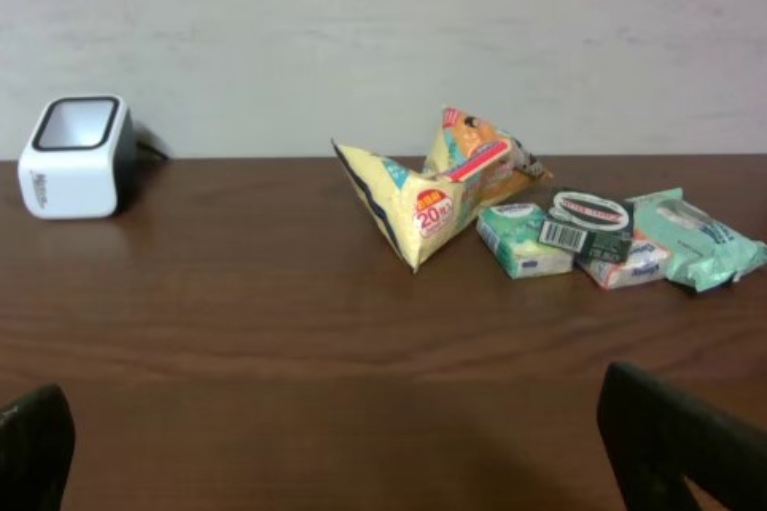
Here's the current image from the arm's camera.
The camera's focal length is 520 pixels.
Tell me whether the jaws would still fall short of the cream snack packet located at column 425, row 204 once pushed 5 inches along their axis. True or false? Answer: True
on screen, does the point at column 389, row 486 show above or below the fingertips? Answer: Below
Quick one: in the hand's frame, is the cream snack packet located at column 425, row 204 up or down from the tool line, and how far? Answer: Down 3.1 inches
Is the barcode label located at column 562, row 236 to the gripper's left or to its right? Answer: Right
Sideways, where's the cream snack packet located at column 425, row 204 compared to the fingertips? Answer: Right 3.1 inches
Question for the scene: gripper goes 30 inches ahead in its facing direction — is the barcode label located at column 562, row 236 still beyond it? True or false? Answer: False
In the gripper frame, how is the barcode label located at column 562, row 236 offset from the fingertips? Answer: Right 7.1 inches, then down 3.7 inches, then forward 11.3 inches
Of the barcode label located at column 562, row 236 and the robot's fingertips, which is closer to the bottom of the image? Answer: The robot's fingertips
